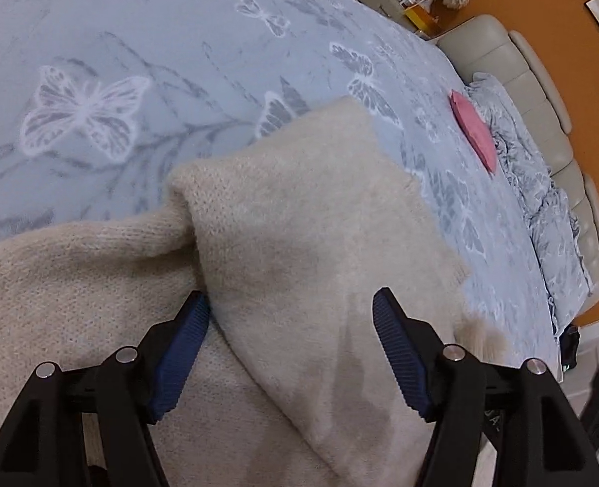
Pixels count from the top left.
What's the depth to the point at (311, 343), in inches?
Close to 5.5 in.

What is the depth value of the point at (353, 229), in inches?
7.1 in from the camera.

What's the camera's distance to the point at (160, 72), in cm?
It's roughly 13.7 cm from the lens.

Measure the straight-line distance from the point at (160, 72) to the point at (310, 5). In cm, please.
Around 28.9 cm, point to point.

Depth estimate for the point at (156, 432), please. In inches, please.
The camera is 3.5 in from the point at (156, 432).

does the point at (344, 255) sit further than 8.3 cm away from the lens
yes

